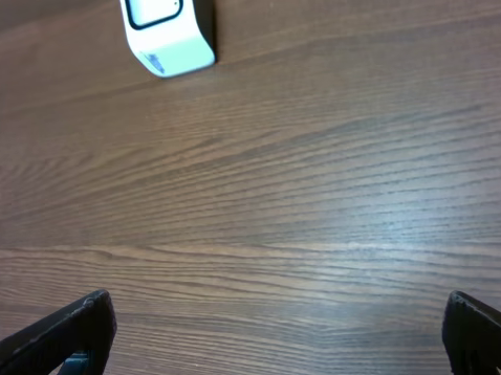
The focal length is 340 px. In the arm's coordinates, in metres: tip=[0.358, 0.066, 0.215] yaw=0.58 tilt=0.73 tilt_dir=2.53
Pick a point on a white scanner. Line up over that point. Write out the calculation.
White scanner: pixel (169, 23)
Where the gripper would land: (356, 280)
Gap right in the image ~ -0.179 m
Gap up in the image ~ 0.264 m
Image right, in the arm's axes = (cos(yaw), sin(yaw)) = (cos(0.58), sin(0.58)) = (0.836, 0.548)
Image up, in the arm's axes = (-sin(yaw), cos(yaw)) = (-0.548, 0.836)
Move = gap right * image right + gap up * image up = -0.179 * (0.836, 0.548) + 0.264 * (-0.548, 0.836) = (-0.294, 0.123) m
Goal = tip + move = (0.358, 0.066) + (-0.294, 0.123) = (0.064, 0.189) m
Length of the move = sqrt((-0.294)**2 + 0.123**2) = 0.319 m
Lined up already (within 0.02 m)? 0.319 >= 0.02, so no
